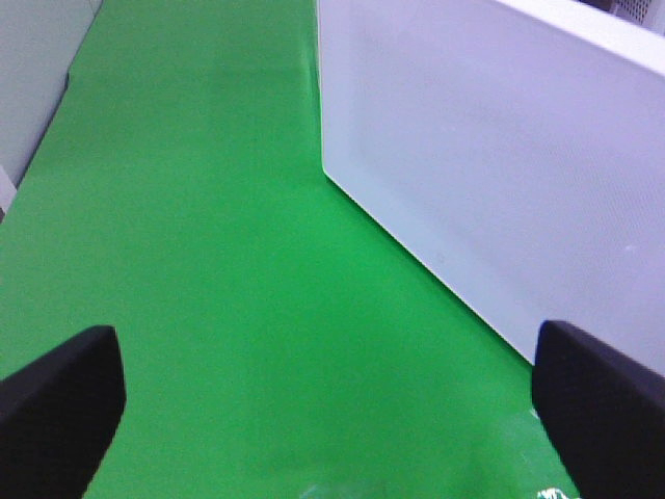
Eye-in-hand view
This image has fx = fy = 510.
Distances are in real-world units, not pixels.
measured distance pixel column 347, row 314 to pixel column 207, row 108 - 37.4 cm
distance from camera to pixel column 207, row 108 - 68.3 cm
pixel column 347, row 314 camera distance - 45.2 cm
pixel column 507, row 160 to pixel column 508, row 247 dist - 7.0 cm
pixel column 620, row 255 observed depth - 29.7 cm
